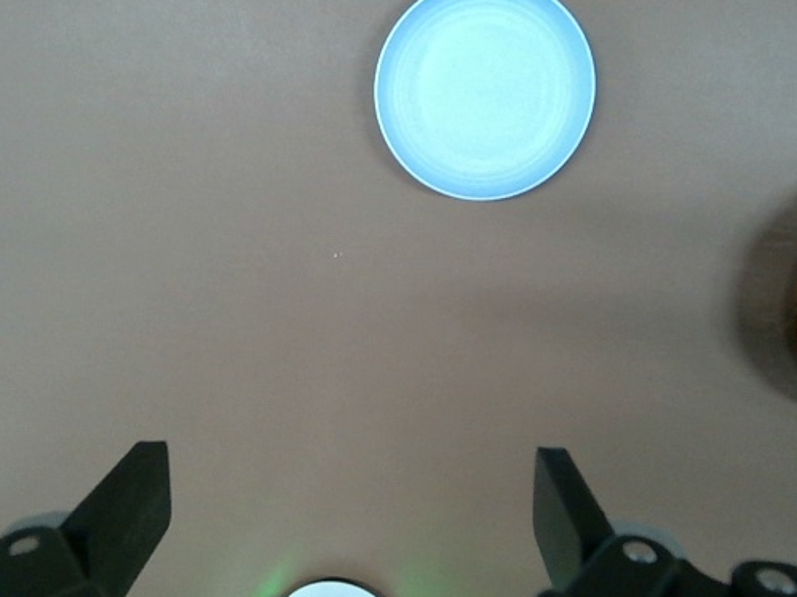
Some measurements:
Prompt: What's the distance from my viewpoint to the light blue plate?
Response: The light blue plate is at a depth of 574 mm.

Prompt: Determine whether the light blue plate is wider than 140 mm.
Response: Yep

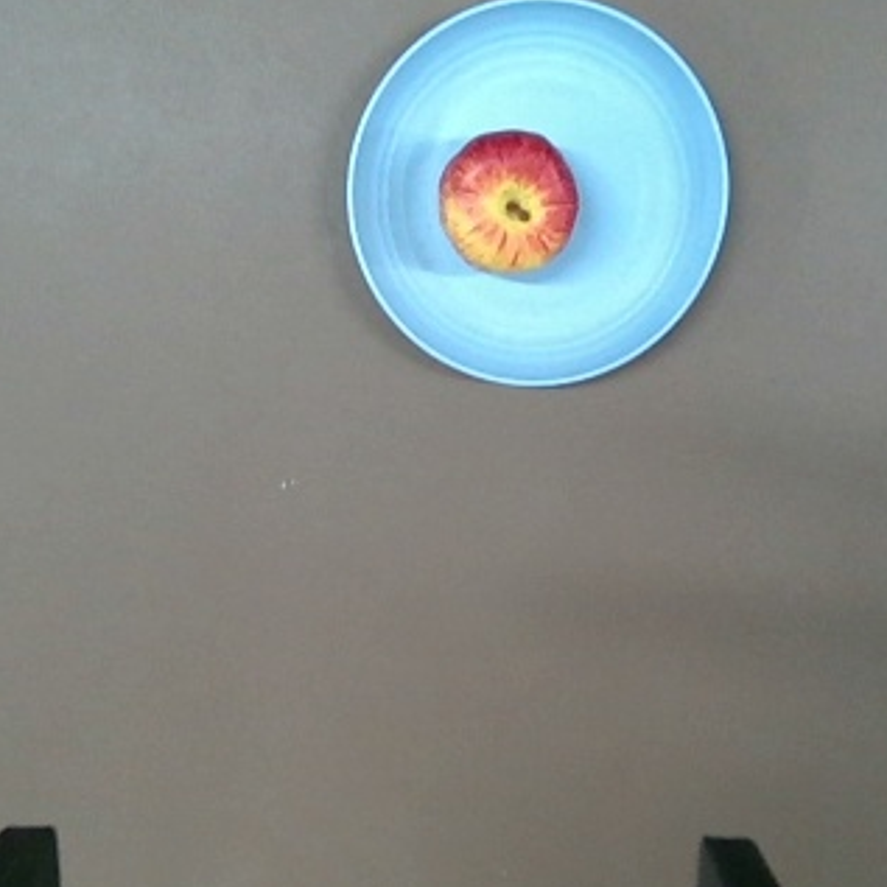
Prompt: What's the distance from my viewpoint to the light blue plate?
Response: The light blue plate is at a depth of 568 mm.

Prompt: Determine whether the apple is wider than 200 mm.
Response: Nope

